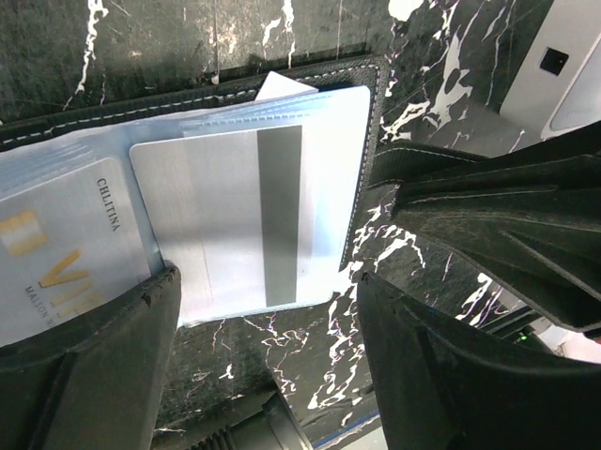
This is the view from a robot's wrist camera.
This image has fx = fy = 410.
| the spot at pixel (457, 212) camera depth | 14.6 cm |
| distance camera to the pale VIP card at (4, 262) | 10.3 cm |
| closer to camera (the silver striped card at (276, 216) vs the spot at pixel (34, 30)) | the spot at pixel (34, 30) |
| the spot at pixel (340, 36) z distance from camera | 12.4 cm |
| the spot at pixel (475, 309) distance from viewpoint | 37.6 cm |
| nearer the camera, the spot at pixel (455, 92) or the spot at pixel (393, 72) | the spot at pixel (393, 72) |
